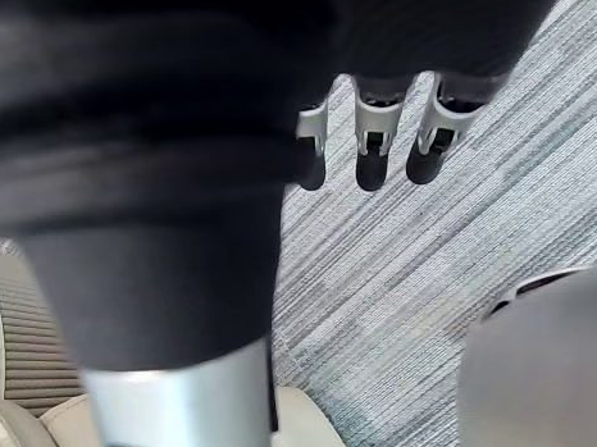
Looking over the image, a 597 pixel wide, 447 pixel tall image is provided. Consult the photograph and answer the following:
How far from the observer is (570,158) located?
0.590 m

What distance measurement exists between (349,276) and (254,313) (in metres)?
0.642

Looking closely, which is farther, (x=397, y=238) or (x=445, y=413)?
(x=397, y=238)

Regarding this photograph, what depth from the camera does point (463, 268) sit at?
0.607 m

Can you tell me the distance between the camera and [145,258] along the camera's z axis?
0.052m

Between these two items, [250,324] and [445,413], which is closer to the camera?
[250,324]

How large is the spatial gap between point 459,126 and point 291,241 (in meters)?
0.642

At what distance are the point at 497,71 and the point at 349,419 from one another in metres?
0.623

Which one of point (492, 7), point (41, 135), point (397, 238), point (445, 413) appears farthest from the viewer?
point (397, 238)

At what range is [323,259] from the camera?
2.369ft

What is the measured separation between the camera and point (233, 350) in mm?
57

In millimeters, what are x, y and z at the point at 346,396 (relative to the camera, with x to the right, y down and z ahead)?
(81, 291, 617)

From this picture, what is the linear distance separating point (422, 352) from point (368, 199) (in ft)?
0.955

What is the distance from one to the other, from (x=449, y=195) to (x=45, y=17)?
2.200ft

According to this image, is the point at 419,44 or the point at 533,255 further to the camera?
the point at 533,255

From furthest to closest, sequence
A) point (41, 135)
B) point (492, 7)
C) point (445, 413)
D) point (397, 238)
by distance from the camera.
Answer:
point (397, 238) → point (445, 413) → point (492, 7) → point (41, 135)

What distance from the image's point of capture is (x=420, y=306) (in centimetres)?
61.6

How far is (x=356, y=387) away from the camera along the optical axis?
2.014 feet

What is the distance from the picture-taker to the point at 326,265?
716mm

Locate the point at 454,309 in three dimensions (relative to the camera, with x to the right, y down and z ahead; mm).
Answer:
(247, 136, 591)

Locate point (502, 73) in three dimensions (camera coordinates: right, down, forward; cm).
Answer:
(4.9, -3.5, 9.5)

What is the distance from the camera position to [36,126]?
1.96 inches

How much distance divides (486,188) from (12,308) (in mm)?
817
